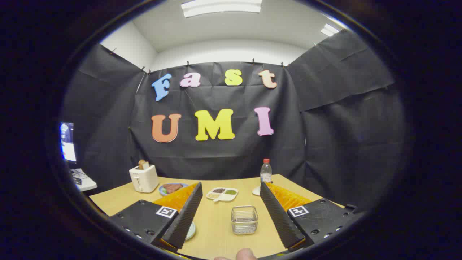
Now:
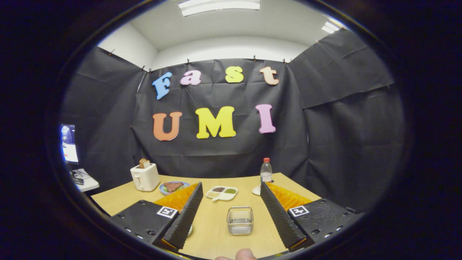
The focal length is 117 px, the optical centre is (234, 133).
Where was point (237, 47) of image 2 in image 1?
[236, 51]
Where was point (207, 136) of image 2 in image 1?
[206, 138]
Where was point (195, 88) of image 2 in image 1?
[194, 90]
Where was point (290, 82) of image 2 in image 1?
[287, 85]
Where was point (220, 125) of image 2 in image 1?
[219, 127]
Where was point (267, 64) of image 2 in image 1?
[266, 67]
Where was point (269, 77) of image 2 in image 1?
[267, 80]
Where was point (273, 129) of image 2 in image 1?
[271, 131]
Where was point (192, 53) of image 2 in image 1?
[192, 56]
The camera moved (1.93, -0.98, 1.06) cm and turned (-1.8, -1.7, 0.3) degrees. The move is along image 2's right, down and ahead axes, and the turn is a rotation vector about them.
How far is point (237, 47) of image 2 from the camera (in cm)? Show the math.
Same point in image 1: (236, 51)
Lens distortion: too large to triangulate
Depth ≈ 111.0 cm
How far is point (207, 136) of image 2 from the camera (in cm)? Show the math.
Same point in image 1: (206, 138)
Lens distortion: small
Corrected for the turn = (206, 138) rotated by (1.8, 1.7, -0.3) degrees = (210, 134)
Disparity in x = 210 - 207 = 3 px, too small to triangulate
Depth ≈ 97.8 cm
